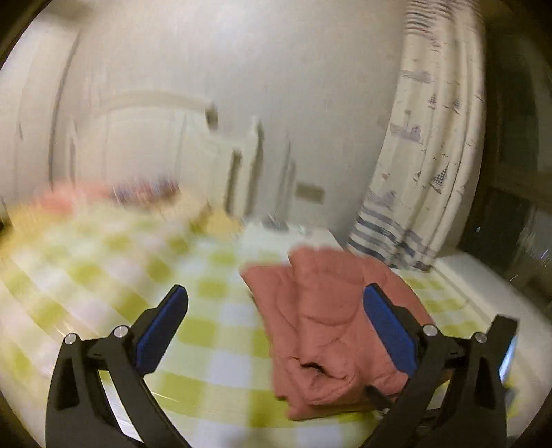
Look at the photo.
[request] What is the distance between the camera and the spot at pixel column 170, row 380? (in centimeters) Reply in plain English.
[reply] Roughly 19.8 centimetres from the viewpoint.
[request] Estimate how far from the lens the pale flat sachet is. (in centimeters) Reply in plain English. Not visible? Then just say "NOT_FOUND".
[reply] NOT_FOUND
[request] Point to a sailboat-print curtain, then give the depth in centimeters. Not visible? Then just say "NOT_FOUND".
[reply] column 424, row 155, 71.4 centimetres
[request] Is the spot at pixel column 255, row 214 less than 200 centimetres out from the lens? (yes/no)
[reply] Yes.
